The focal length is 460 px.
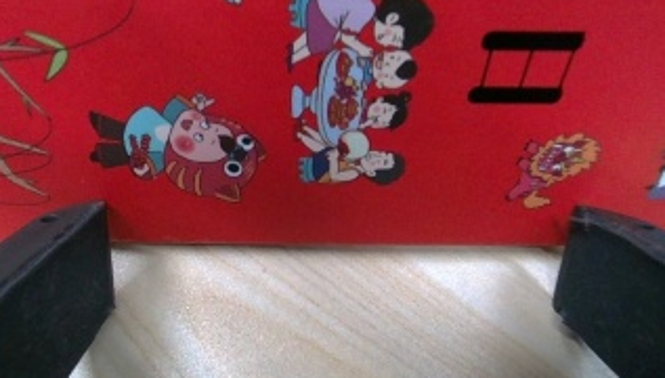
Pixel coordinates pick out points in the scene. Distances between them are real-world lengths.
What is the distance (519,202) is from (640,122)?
0.069 feet

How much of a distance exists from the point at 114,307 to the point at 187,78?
0.052 metres

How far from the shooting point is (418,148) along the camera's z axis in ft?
0.247

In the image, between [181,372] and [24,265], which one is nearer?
[24,265]

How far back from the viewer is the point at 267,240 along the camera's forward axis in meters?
0.095

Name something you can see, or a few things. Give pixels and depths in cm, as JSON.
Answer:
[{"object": "glossy cover", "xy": [284, 78], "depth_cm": 6.7}]

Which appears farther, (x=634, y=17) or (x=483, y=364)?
(x=483, y=364)

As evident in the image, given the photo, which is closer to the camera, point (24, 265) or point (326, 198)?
point (24, 265)

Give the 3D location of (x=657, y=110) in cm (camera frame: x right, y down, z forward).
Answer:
(4.9, -1.2, 7.4)

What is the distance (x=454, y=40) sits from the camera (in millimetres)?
65

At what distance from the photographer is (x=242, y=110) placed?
0.069 meters

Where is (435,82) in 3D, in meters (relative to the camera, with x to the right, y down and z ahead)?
(0.015, -0.016, 0.069)

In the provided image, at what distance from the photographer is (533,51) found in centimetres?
6.7

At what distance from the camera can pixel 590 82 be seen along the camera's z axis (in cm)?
7.0

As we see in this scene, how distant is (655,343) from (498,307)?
31 millimetres

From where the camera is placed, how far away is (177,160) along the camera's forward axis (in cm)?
7.4

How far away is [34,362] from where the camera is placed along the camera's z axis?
58mm

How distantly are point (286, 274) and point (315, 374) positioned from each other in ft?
0.068
